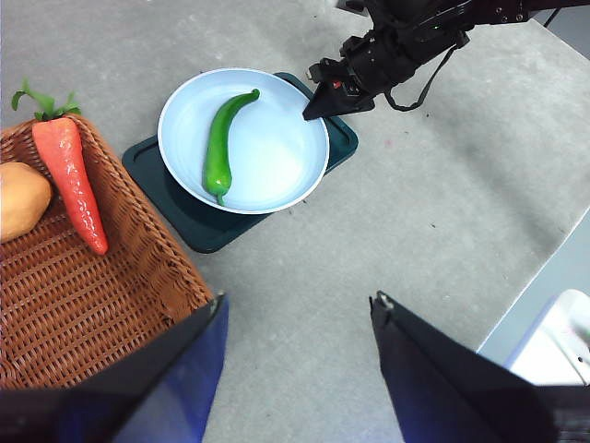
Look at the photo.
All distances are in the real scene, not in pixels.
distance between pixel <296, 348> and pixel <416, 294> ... 0.152 meters
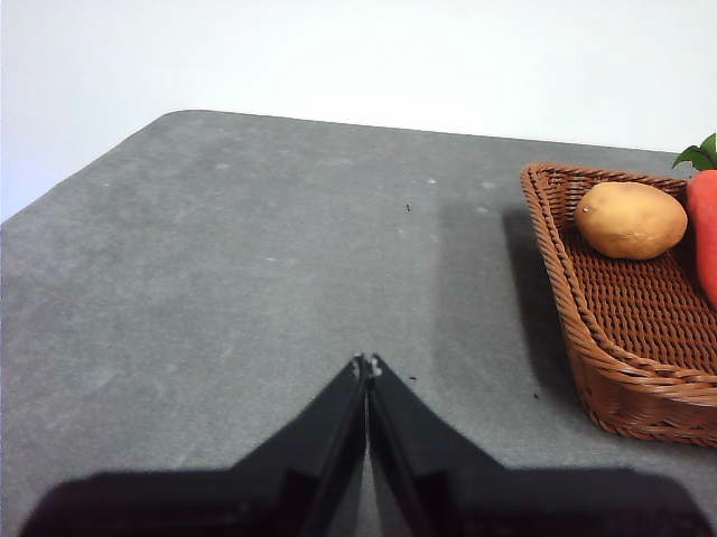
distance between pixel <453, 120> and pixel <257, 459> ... 0.688 meters
